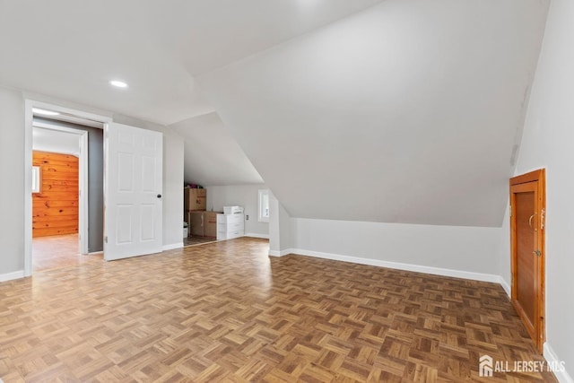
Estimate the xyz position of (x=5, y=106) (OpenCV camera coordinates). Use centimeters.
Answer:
(-339, -103, 323)

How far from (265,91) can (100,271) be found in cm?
322

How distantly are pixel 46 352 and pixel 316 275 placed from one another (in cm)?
254

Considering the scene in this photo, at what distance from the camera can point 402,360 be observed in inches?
64.8

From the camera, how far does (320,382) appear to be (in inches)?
56.7

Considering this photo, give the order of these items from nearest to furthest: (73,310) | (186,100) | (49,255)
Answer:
(73,310) < (186,100) < (49,255)

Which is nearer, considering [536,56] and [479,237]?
[536,56]

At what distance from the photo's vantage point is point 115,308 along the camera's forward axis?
7.91ft

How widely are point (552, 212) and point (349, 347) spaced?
1510mm

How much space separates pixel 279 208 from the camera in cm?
441

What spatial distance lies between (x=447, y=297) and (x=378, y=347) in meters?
1.35

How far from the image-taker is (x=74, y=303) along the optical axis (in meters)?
2.51

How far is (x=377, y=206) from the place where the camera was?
3.61 meters

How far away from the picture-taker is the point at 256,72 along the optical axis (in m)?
2.64

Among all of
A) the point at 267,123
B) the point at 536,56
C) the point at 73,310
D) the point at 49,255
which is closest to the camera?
the point at 536,56

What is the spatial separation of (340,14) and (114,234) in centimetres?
423

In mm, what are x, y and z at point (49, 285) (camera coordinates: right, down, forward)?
(-2678, 1063, 3025)

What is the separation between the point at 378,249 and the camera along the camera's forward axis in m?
3.89

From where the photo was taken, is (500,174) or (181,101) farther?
(181,101)

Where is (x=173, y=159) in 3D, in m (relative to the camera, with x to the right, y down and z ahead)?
(-2.15, -0.61, 5.09)

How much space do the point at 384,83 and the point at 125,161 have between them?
3952mm

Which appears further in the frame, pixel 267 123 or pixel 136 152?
pixel 136 152

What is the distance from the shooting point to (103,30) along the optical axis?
2.16 metres
